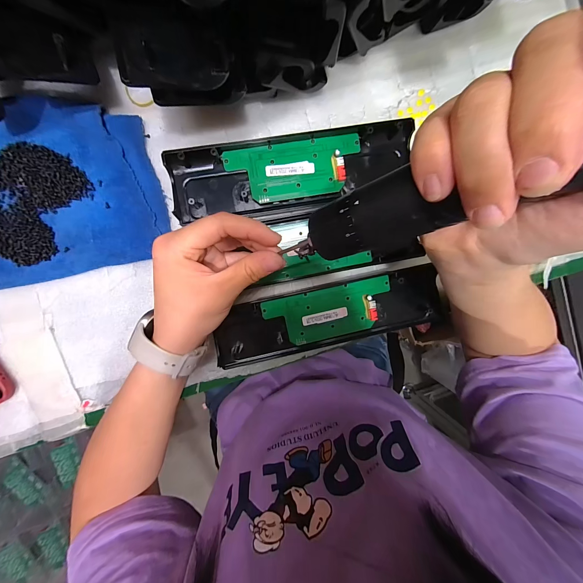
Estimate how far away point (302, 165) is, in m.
0.254
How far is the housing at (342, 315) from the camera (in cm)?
27.9
